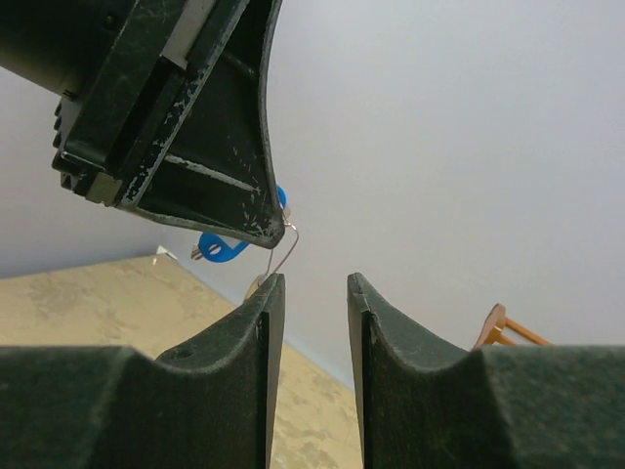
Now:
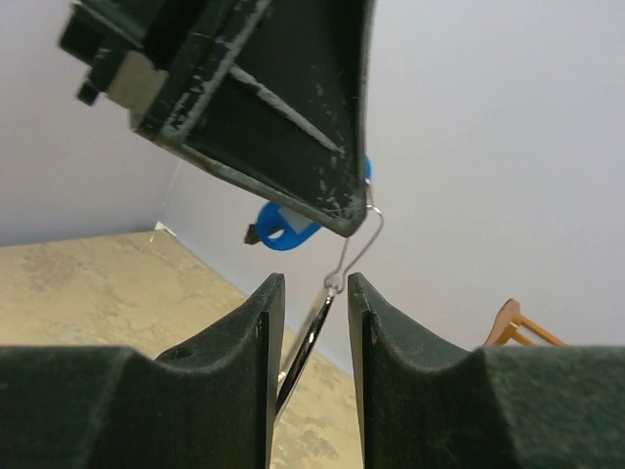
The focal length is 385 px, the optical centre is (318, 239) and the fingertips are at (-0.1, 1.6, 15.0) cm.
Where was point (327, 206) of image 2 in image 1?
[251, 229]
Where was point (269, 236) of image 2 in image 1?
[210, 253]
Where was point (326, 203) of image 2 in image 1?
[251, 227]
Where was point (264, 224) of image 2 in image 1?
[205, 244]
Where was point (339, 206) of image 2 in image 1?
[261, 228]
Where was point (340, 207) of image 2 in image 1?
[262, 229]
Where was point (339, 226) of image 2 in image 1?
[263, 242]
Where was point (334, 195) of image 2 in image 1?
[256, 221]
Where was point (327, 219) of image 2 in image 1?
[252, 238]
